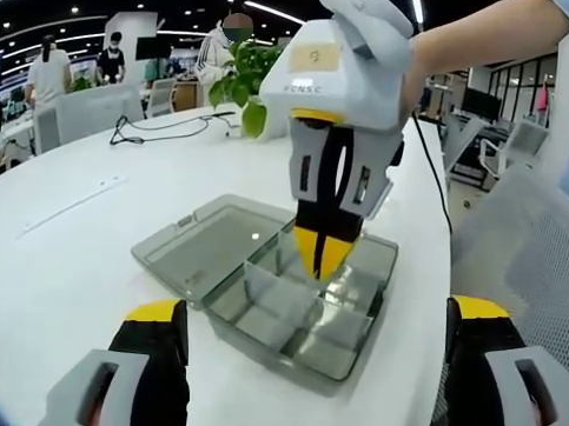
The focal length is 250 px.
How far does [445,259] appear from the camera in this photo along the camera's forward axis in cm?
27.9

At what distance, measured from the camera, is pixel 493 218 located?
0.249 metres

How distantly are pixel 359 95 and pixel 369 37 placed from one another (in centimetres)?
2.7

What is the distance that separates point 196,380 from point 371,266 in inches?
8.09

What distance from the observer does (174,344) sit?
3.01 inches

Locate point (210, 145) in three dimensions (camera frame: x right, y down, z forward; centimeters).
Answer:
(-20.2, -17.7, 62.9)

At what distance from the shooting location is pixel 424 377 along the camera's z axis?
0.491 feet

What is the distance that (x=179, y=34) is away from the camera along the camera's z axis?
13.289 feet

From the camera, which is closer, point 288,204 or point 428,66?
point 428,66

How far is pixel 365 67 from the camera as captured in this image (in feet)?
0.304

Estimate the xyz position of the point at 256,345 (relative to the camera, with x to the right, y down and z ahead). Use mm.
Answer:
(-21, 87, 147)

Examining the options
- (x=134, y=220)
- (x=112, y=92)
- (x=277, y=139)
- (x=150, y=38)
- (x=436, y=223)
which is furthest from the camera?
(x=150, y=38)

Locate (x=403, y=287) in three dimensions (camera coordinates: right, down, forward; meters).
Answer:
(0.128, 0.085, 0.242)

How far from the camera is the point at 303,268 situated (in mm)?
267

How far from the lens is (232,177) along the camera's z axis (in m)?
0.463

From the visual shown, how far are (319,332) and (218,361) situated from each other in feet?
0.295

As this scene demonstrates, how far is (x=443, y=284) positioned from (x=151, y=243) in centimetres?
33.4

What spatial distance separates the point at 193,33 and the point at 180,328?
6.058 metres

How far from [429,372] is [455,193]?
8.791 feet

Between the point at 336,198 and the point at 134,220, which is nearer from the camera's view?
the point at 336,198

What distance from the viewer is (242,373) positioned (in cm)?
16.2

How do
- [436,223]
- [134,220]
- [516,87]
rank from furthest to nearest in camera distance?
[516,87] → [436,223] → [134,220]

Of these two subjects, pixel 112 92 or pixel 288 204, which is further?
pixel 112 92
